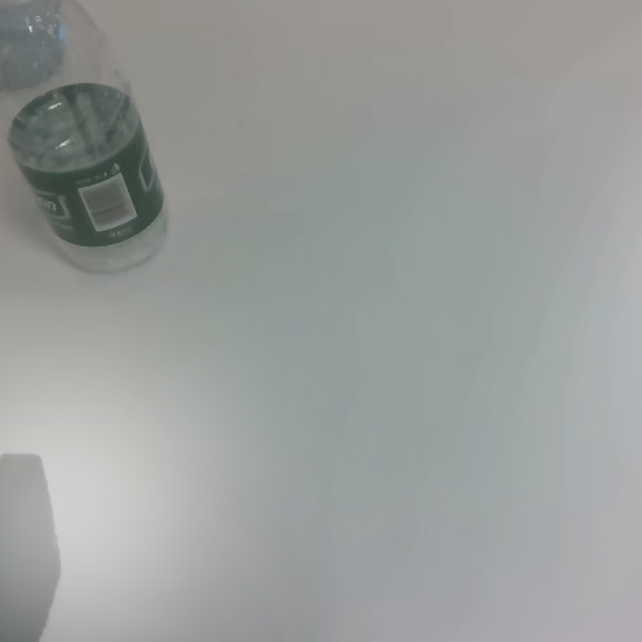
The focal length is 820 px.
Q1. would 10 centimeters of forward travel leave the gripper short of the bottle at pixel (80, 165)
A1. yes

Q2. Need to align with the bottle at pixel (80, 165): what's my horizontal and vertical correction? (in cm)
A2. 12.4 centimeters left; 0.3 centimeters up

